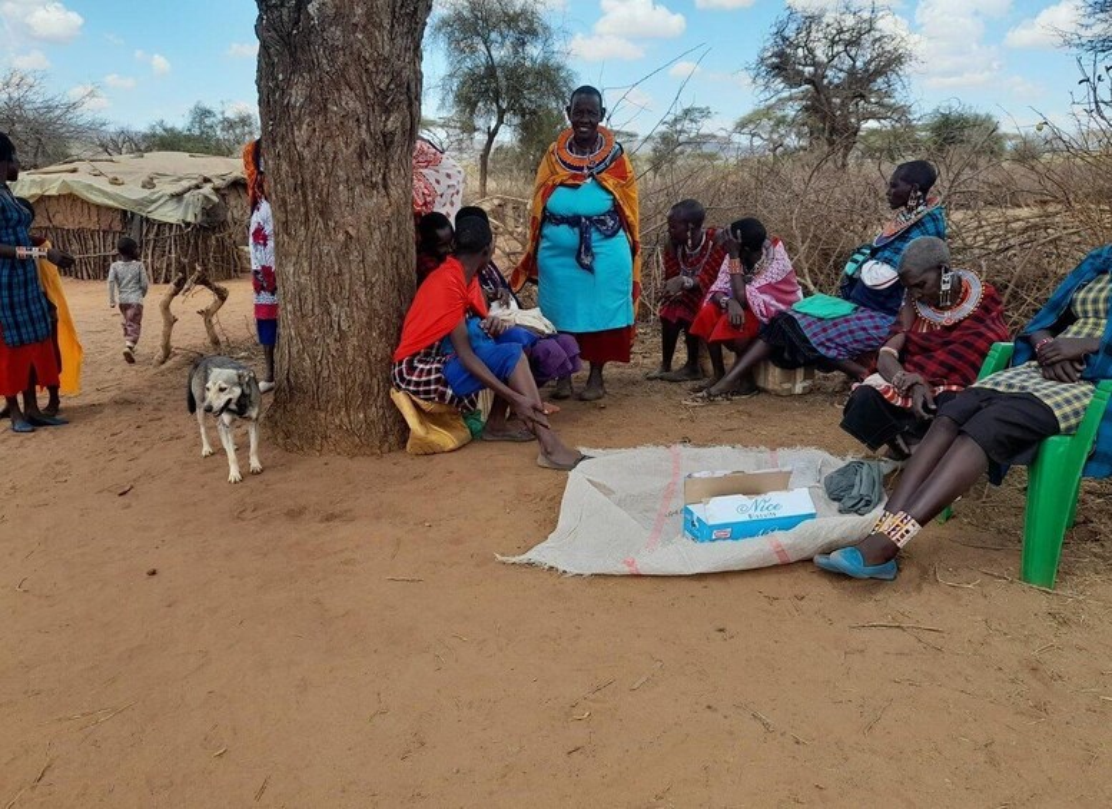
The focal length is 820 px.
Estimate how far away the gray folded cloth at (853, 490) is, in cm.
334.6
